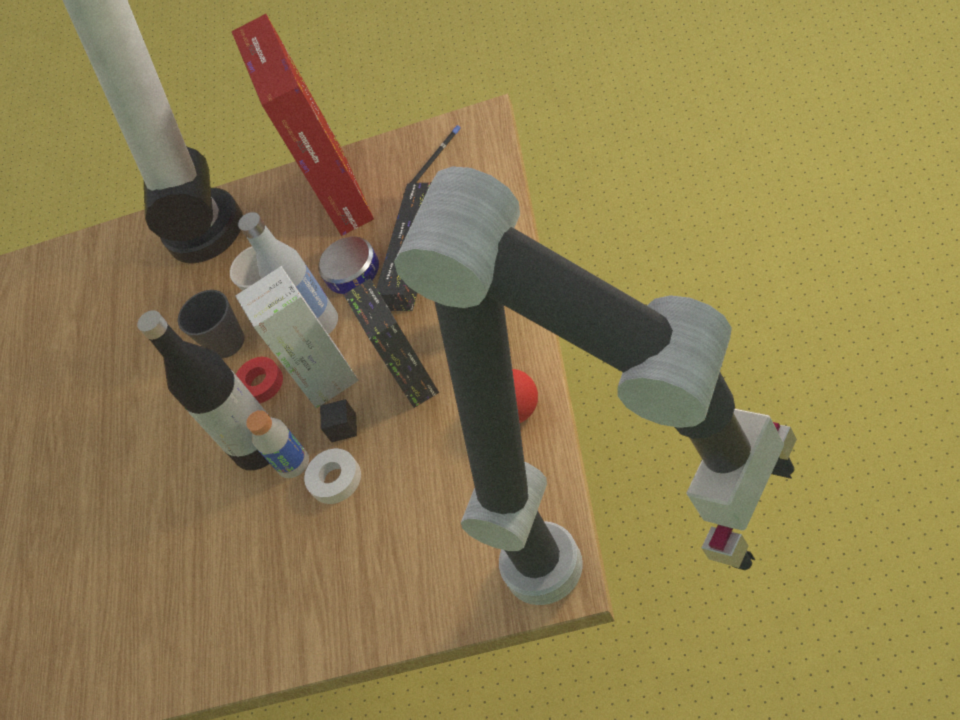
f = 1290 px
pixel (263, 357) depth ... 1.82 m
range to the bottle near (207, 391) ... 1.59 m
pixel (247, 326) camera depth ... 1.89 m
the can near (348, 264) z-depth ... 1.85 m
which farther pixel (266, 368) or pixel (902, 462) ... pixel (902, 462)
